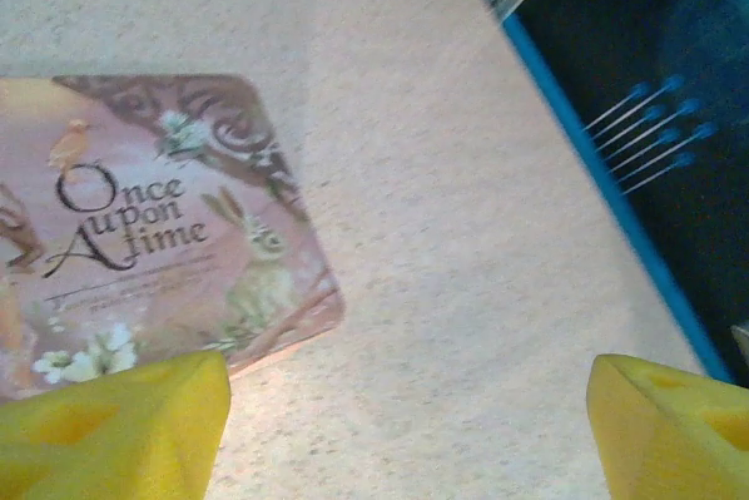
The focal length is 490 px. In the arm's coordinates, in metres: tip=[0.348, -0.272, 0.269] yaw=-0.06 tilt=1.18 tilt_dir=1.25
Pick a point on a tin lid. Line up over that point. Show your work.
Tin lid: pixel (138, 224)
Where the gripper would land: (165, 487)
Error right in the image ≈ -0.058 m
Error up in the image ≈ 0.104 m
Image right, in the arm's axes = (cos(yaw), sin(yaw)) = (cos(-0.06), sin(-0.06)) = (0.998, -0.060)
Image up, in the arm's axes = (-sin(yaw), cos(yaw)) = (0.060, 0.998)
Move = error right · image right + error up · image up = -0.058 · (0.998, -0.060) + 0.104 · (0.060, 0.998) = (-0.052, 0.107) m
Goal = tip + move = (0.348, -0.272) + (-0.052, 0.107) = (0.296, -0.165) m
Distance to move = √((-0.052)² + 0.107²) = 0.119 m
Lined up already (within 0.02 m)? 0.119 ≥ 0.02, so no
